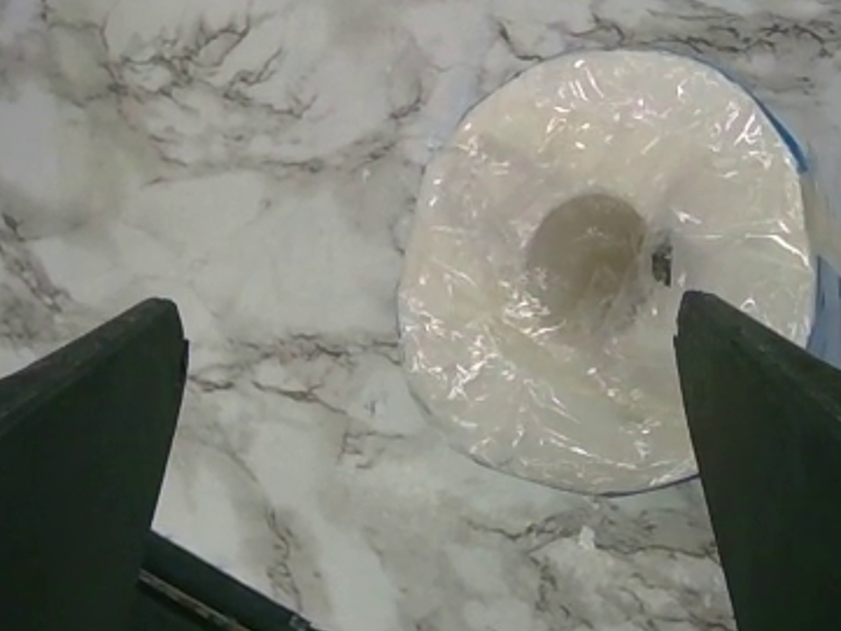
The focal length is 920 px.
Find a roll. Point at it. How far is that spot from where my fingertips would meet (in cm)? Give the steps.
Where the fingertips would meet: at (425, 319), depth: about 14.9 cm
Roll: at (613, 182), depth: about 22.3 cm
Forward = object depth - fingertip depth = 22.3 - 14.9 = 7.4 cm
Right of the fingertips: about 4.3 cm
Down from the fingertips: about -2.3 cm
Straight-line distance = sqrt(forward^2 + right^2 + down^2) = sqrt(7.4^2 + 4.3^2 + (-2.3)^2) = 8.9 cm
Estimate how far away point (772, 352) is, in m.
0.111
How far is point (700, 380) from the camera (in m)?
0.135
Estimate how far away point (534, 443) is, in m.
0.220
